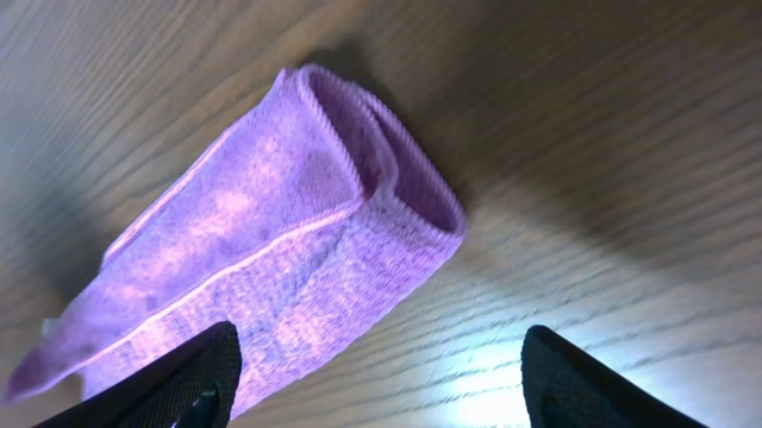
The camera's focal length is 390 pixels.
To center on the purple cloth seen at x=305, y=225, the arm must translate left.
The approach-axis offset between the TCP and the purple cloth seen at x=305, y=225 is 7.1 centimeters.
